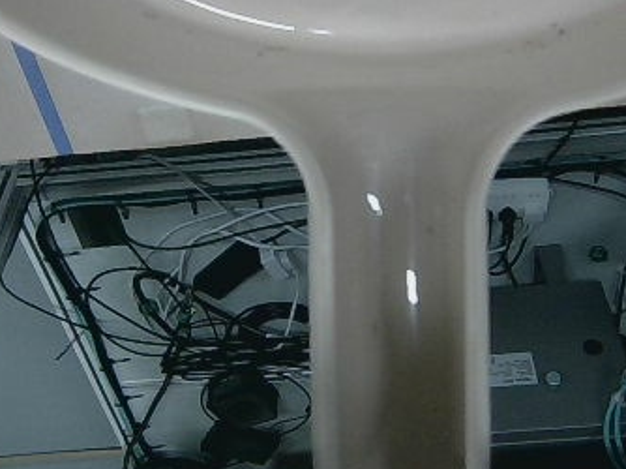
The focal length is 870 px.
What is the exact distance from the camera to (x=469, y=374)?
146 mm

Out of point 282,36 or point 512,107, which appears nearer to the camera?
point 512,107

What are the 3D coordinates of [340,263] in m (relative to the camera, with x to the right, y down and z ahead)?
(0.005, 0.005, 0.147)

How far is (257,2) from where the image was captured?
202 mm

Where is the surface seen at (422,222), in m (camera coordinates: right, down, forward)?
(0.019, -0.002, 0.149)

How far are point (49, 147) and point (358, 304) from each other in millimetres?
421

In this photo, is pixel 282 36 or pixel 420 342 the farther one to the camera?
pixel 282 36

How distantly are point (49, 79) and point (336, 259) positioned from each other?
390 mm

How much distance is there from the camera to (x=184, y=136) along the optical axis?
519mm

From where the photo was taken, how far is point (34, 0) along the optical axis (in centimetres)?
16.2

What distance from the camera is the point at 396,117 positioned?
0.154m

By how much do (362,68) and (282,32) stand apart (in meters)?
0.028

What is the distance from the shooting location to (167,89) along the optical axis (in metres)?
0.151

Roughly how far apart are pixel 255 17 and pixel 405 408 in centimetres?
10.1

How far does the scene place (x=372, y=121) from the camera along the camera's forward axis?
0.154 m

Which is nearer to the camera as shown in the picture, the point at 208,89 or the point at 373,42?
the point at 208,89

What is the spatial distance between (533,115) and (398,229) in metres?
0.031

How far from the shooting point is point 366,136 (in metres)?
0.152

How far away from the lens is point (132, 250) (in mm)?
1517

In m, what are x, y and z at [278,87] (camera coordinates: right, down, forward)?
(-0.006, -0.027, 0.161)

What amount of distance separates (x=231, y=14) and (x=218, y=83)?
4.9 centimetres
